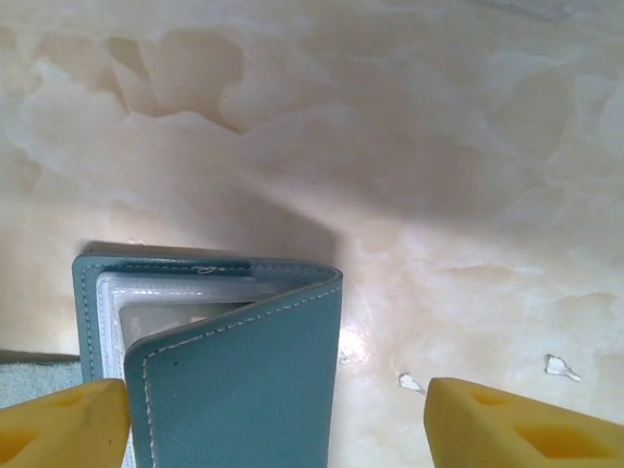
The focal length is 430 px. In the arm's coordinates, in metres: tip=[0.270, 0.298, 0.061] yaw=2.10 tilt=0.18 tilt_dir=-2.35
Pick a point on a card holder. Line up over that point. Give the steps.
Card holder: pixel (230, 379)
Spot straight below the gripper: (280, 359)
Error right in the picture ≈ -0.011 m
Error up in the picture ≈ 0.001 m
Picture right, in the arm's axes = (cos(yaw), sin(yaw)) = (cos(2.10), sin(2.10)) = (-0.505, 0.863)
Picture up, in the arm's axes = (-sin(yaw), cos(yaw)) = (-0.863, -0.505)
Move = error right · picture right + error up · picture up = -0.011 · (-0.505, 0.863) + 0.001 · (-0.863, -0.505) = (0.005, -0.010) m
New position = tip + move = (0.270, 0.298) + (0.005, -0.010) = (0.275, 0.288) m
Distance to move = √(0.005² + (-0.010)²) = 0.011 m
Lined up before the move (within 0.02 m)? 0.011 < 0.02, so yes
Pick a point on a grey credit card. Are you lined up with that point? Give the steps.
Grey credit card: pixel (143, 320)
Spot straight below the gripper: (280, 359)
Error right in the picture ≈ -0.044 m
Error up in the picture ≈ -0.002 m
Picture right, in the arm's axes = (cos(yaw), sin(yaw)) = (cos(2.10), sin(2.10)) = (-0.505, 0.863)
Picture up, in the arm's axes = (-sin(yaw), cos(yaw)) = (-0.863, -0.505)
Move = error right · picture right + error up · picture up = -0.044 · (-0.505, 0.863) + (-0.002) · (-0.863, -0.505) = (0.024, -0.037) m
New position = tip + move = (0.270, 0.298) + (0.024, -0.037) = (0.294, 0.261) m
Distance to move = √(0.024² + (-0.037)²) = 0.044 m
Lined up (within 0.02 m)? 0.044 ≥ 0.02, so no
